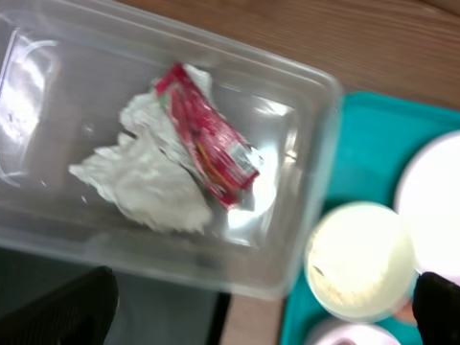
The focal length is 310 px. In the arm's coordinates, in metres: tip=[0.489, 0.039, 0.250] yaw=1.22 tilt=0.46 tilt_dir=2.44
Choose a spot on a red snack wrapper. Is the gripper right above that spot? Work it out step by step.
Red snack wrapper: at (219, 149)
Going straight down, the gripper lands at: (228, 201)
Gap right in the picture ≈ -0.010 m
Gap up in the picture ≈ 0.050 m
Picture right, in the arm's axes = (cos(yaw), sin(yaw)) = (cos(1.22), sin(1.22)) = (0.344, 0.939)
Picture up, in the arm's axes = (-sin(yaw), cos(yaw)) = (-0.939, 0.344)
Move = gap right × picture right + gap up × picture up = -0.010 × (0.344, 0.939) + 0.050 × (-0.939, 0.344) = (-0.050, 0.008) m
Target = tip + move = (0.489, 0.039) + (-0.050, 0.008) = (0.439, 0.047) m
Distance to move = √((-0.050)² + 0.008²) = 0.051 m
Lined up (within 0.02 m)? 0.051 ≥ 0.02, so no
